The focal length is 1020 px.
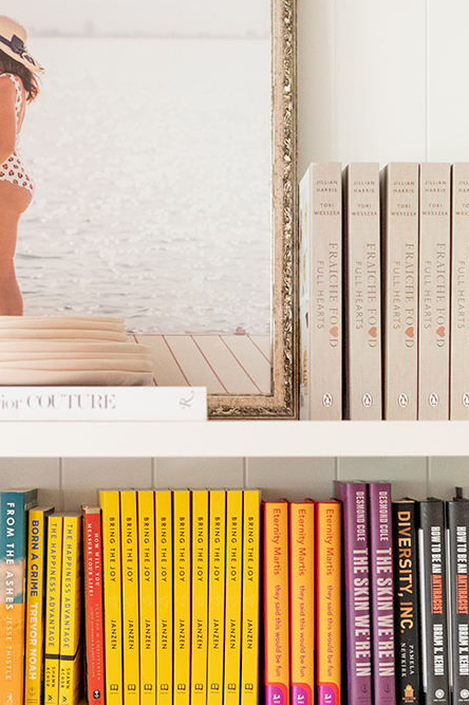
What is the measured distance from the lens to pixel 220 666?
3.82 feet

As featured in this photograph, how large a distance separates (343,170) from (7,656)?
0.69 meters

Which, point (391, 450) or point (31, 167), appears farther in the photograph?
point (31, 167)

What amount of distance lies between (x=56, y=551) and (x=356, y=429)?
1.29 ft

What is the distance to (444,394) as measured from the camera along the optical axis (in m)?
1.18

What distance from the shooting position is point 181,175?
1328 mm

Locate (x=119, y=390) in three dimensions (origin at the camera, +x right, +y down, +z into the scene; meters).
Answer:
(-0.12, 0.04, 1.03)

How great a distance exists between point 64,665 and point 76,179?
61cm

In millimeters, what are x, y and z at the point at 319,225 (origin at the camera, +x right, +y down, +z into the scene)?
(98, -146, 1176)

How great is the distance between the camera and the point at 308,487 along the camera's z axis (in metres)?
1.33

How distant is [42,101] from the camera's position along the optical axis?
133 cm

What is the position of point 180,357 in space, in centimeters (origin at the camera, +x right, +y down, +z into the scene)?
(-7, 1, 131)

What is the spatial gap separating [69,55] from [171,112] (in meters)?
0.15

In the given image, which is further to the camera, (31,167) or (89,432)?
(31,167)

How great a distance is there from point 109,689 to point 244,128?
0.72 meters

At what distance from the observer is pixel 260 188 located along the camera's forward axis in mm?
1327

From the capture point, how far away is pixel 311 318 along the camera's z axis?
47.0 inches

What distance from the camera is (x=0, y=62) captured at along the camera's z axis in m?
1.32

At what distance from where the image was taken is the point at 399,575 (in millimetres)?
1179

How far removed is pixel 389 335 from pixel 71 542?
0.44 metres
